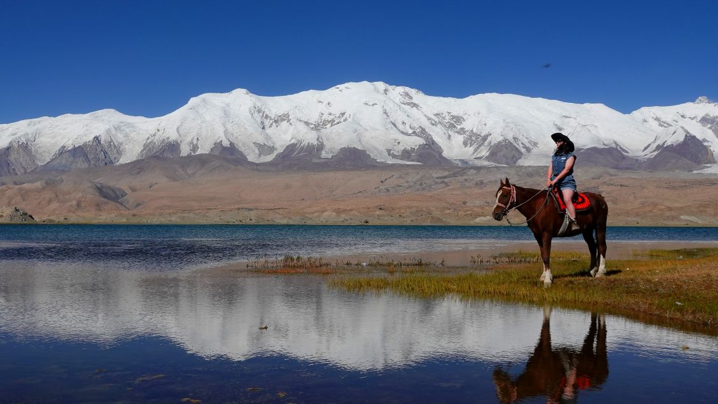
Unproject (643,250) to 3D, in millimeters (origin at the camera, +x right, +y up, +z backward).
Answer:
(23534, -4012, -56229)

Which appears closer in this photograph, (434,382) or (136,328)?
(434,382)

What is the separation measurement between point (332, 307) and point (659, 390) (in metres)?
11.2

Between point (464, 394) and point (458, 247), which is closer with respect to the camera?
point (464, 394)

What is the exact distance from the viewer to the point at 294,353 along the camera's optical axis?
14.3m

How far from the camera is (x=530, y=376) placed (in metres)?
12.6

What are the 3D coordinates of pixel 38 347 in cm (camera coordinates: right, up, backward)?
(-719, -327, -1461)

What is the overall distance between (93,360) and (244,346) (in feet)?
10.7

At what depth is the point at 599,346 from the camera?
606 inches

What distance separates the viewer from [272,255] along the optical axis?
48.9 metres

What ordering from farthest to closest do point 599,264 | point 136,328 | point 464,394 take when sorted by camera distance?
1. point 599,264
2. point 136,328
3. point 464,394

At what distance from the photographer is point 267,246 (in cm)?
6403

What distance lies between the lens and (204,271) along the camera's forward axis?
34504 mm

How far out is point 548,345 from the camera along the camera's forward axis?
15.4 metres

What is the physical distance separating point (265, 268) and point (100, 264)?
10936 mm

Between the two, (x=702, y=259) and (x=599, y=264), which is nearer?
(x=599, y=264)

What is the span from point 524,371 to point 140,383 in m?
7.19

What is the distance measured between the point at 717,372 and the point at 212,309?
13751 millimetres

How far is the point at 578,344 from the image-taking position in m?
15.6

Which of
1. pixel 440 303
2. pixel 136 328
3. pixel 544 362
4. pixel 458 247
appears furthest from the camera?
pixel 458 247

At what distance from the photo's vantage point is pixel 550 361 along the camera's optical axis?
13.9 m

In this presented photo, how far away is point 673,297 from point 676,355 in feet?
24.1

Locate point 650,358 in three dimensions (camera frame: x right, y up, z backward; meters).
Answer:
(6.09, -3.29, -14.21)
